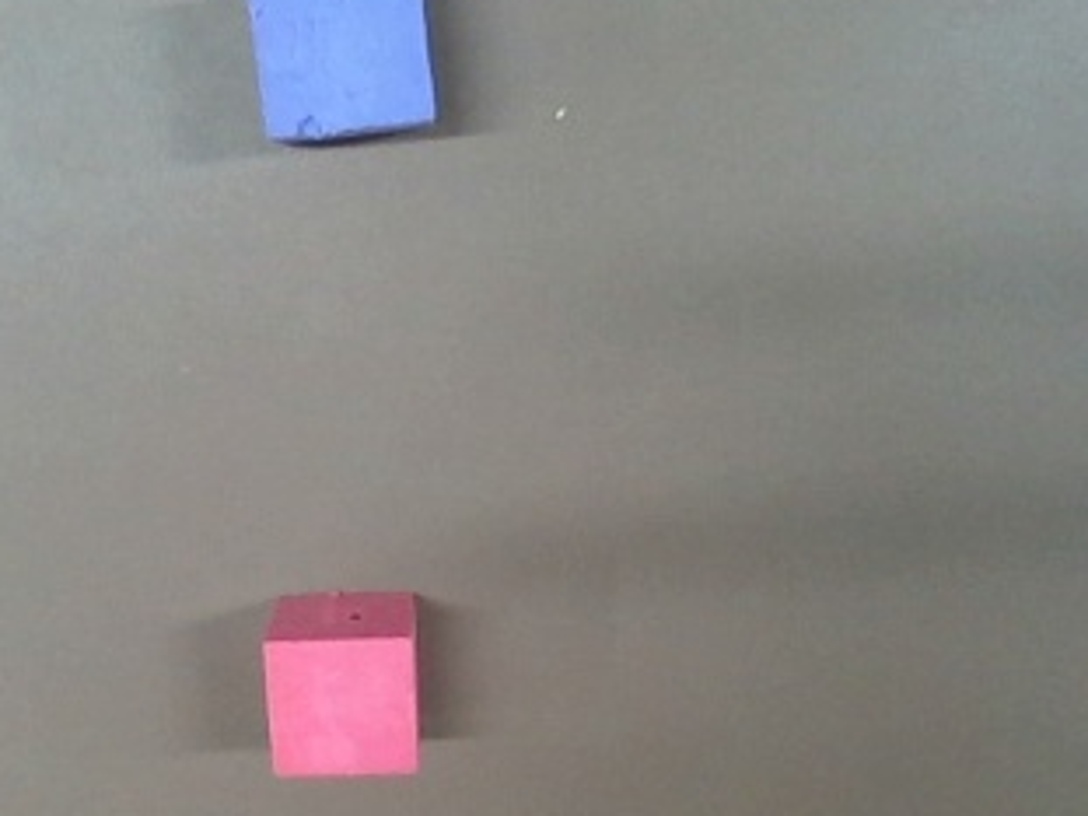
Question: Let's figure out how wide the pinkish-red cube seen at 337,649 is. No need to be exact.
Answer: approx. 6 cm

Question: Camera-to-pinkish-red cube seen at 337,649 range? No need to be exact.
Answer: approx. 54 cm

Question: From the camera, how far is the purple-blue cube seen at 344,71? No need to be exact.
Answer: approx. 48 cm

